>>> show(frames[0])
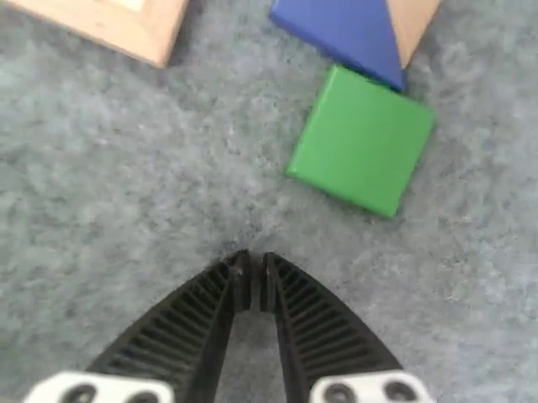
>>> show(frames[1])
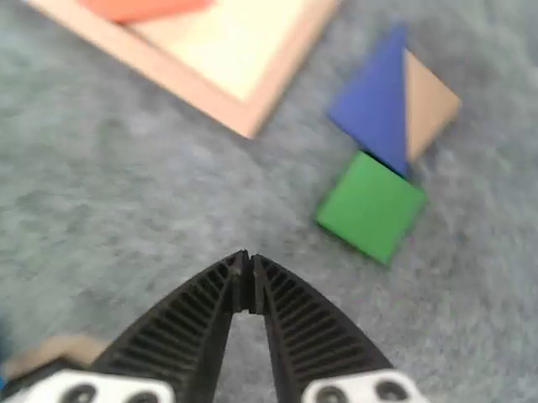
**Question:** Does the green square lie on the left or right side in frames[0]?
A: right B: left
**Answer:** A

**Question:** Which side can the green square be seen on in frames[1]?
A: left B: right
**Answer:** B

